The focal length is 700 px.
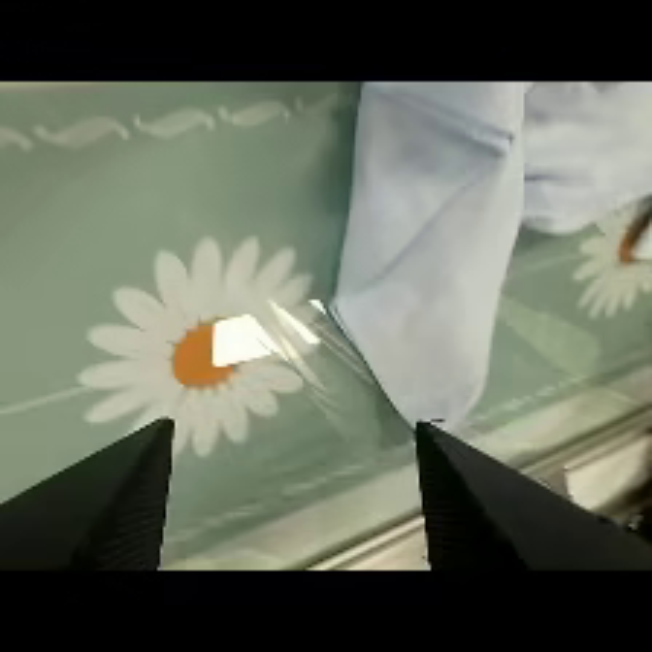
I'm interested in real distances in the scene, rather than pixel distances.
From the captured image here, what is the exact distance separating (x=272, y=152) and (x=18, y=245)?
10.9 centimetres

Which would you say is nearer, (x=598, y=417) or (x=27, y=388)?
(x=27, y=388)

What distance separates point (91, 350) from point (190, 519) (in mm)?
120

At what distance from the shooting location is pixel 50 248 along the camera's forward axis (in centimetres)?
26.1

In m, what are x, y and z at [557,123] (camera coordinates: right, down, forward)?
(0.136, -0.115, 0.376)

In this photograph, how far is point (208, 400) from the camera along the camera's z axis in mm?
331

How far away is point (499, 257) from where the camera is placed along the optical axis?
0.38 m

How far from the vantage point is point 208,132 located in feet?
0.91

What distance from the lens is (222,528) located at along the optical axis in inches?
14.89

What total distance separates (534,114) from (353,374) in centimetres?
16.6

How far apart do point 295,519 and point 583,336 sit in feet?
0.79

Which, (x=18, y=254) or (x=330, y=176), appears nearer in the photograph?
(x=18, y=254)

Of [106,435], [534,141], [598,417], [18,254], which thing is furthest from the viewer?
[598,417]

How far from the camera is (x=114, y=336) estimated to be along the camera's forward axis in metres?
0.29

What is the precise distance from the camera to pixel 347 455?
40.8cm

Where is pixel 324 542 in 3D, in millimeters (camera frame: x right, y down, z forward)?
(13, 128, 436)

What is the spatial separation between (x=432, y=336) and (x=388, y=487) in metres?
0.11

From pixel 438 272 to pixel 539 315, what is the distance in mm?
117

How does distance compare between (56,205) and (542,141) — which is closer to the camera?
(56,205)

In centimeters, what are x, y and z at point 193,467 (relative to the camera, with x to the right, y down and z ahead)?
(-5.4, 6.4, 34.5)

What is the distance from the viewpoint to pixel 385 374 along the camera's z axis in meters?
0.39

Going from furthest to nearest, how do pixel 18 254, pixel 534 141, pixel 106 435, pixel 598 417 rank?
1. pixel 598 417
2. pixel 534 141
3. pixel 106 435
4. pixel 18 254

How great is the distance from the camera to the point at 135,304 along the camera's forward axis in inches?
11.37
